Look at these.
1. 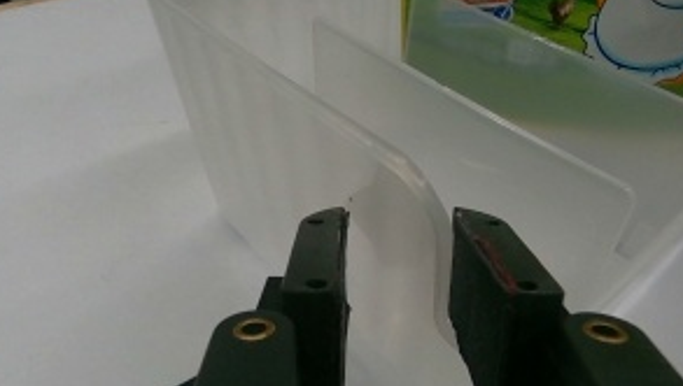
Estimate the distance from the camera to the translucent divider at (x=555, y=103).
About 0.192 m.
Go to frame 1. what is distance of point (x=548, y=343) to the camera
About 0.072 m.
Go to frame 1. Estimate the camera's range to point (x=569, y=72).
About 0.185 m.
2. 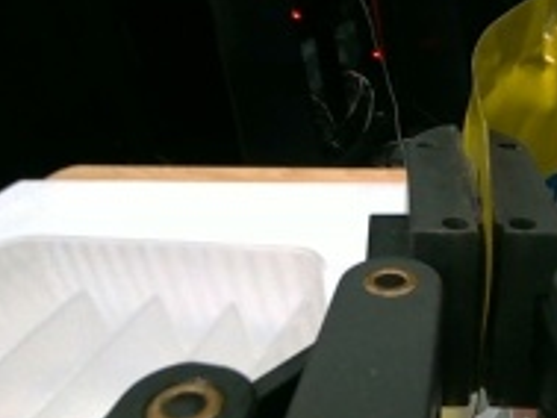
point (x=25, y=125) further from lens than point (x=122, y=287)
Yes.
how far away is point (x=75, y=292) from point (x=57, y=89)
About 1.246 m.
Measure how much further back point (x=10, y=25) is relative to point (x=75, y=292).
About 1.028 m.
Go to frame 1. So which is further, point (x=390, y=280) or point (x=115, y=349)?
Point (x=115, y=349).
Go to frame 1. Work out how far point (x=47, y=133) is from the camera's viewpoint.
About 0.238 m.
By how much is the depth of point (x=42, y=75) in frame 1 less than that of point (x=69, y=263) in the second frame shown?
0.160 m.
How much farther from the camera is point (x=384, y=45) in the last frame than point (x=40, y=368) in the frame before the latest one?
1.900 m.
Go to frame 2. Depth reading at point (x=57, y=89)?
About 1.580 m.
